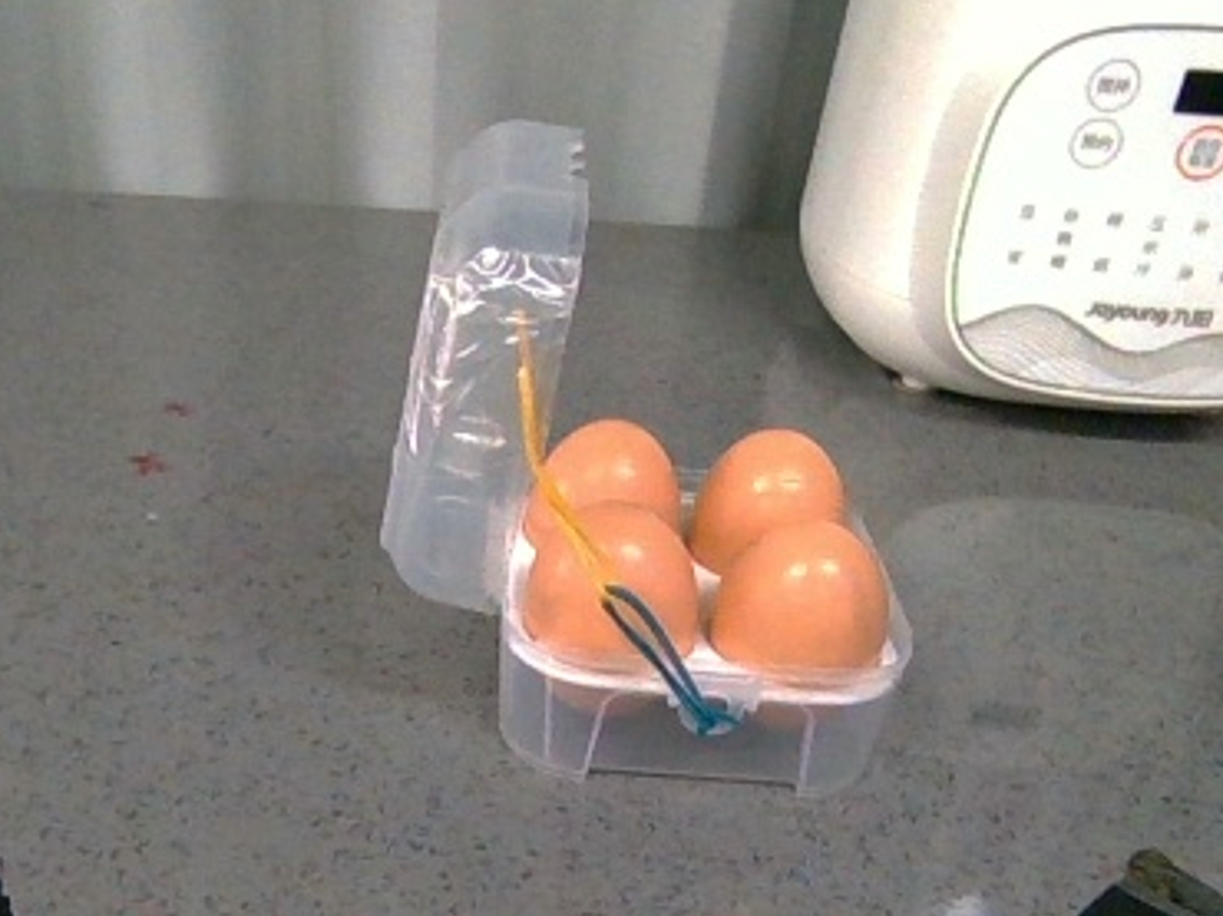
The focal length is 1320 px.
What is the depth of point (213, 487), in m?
0.45
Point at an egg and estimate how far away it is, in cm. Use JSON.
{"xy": [801, 600], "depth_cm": 30.8}
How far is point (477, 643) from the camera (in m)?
0.38
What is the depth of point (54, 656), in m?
0.36
